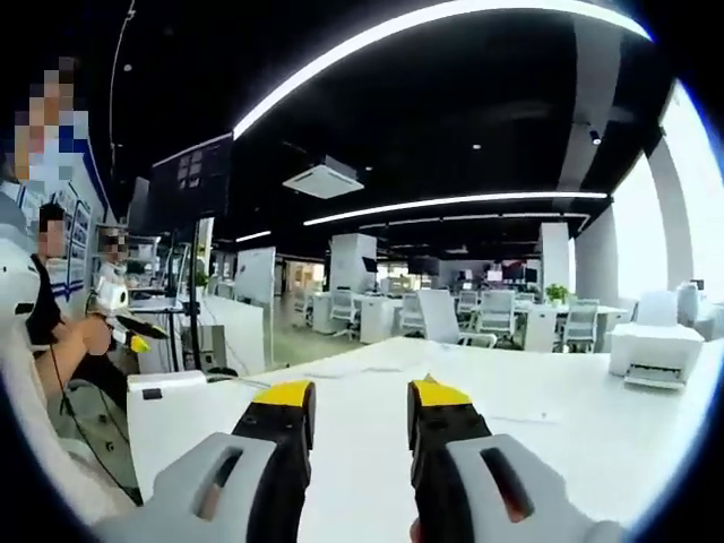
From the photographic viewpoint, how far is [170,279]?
115.6cm

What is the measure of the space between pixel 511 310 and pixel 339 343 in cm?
269.3

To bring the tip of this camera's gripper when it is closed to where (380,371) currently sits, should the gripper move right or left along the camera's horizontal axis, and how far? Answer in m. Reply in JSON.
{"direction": "right", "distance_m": 0.050}

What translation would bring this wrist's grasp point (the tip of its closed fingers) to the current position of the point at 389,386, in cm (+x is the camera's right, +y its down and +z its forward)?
(6.7, 24.8, 47.2)

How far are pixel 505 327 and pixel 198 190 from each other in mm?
3188

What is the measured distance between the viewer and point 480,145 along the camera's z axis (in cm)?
221.7

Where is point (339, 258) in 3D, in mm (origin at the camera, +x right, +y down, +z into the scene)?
(-432, -351, 4848)

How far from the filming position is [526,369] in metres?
0.63

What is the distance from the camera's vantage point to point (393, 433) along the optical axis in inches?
14.59

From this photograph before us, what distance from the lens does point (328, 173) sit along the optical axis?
10.028 ft

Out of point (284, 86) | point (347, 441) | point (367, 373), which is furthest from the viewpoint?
point (284, 86)

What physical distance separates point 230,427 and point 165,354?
1.63 meters

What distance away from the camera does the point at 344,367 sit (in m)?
0.73

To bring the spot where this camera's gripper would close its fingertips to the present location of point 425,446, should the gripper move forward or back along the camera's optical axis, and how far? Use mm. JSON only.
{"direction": "back", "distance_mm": 82}

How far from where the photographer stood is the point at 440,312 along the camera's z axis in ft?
5.04

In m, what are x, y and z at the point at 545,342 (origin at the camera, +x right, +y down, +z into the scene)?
(2.307, 0.832, 2.231)

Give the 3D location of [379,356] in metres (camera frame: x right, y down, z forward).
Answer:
(0.070, 0.308, 0.865)

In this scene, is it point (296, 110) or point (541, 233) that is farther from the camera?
point (541, 233)

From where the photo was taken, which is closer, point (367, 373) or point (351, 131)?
point (367, 373)

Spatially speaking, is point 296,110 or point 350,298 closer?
point 296,110

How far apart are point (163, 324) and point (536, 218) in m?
6.38

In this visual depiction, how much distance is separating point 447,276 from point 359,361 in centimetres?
475.1

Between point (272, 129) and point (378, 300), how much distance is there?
9.516ft

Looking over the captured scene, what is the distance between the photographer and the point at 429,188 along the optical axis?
3.81m

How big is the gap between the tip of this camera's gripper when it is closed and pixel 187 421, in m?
0.43

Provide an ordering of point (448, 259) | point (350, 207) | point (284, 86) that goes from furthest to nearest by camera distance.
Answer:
point (448, 259)
point (350, 207)
point (284, 86)

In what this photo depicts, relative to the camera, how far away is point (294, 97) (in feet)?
6.04
